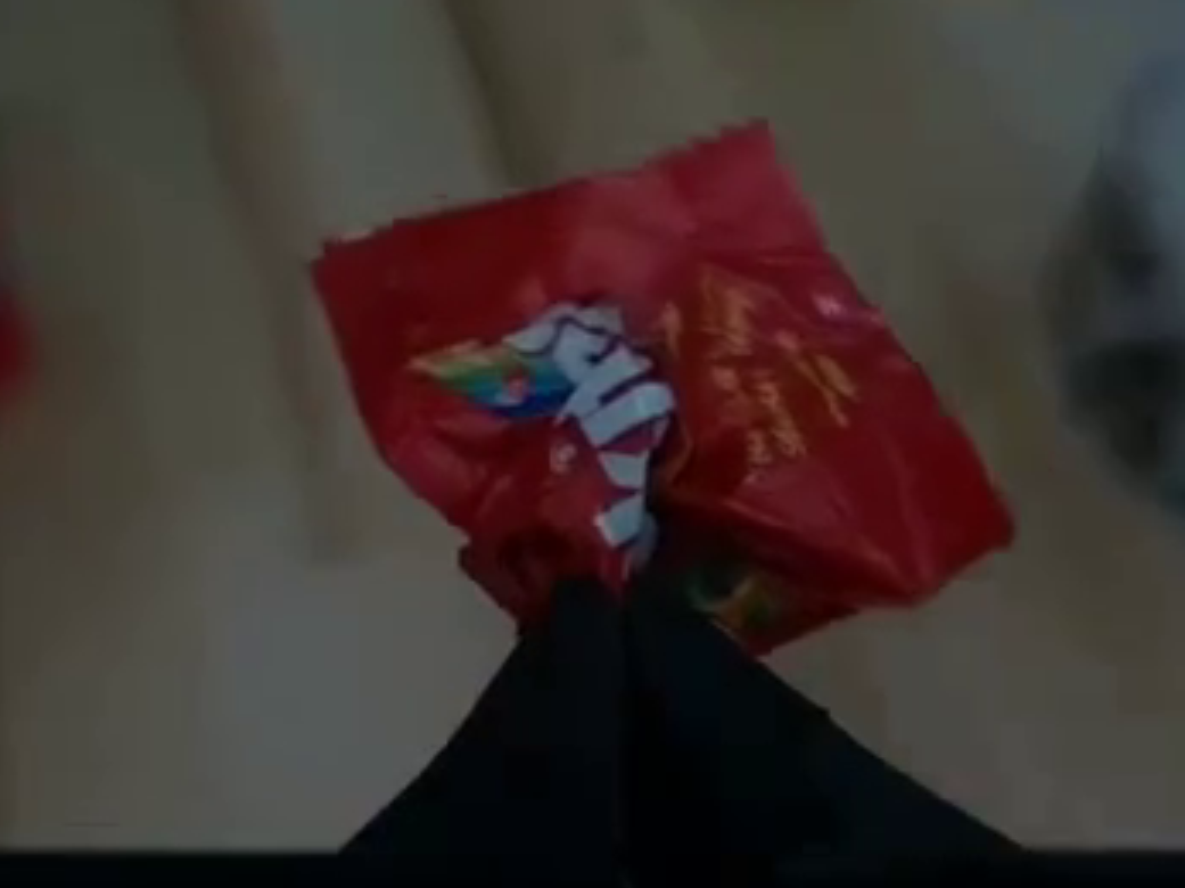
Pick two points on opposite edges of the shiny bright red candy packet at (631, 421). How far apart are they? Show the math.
True size ≈ 5.2 cm
Edges: (419, 492), (892, 334)
Size in pixels = √((892 - 419)² + (492 - 334)²) = 499 px
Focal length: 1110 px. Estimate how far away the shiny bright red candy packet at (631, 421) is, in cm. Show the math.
Distance = focal length × true size / size in pixels = 1110 × 5.2 / 499 = 11.6 cm
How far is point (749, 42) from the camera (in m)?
0.289
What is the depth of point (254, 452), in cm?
24.5
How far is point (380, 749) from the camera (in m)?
0.215
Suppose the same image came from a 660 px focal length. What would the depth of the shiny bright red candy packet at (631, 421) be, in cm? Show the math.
Distance = focal length × true size / size in pixels = 660 × 5.2 / 499 = 6.9 cm
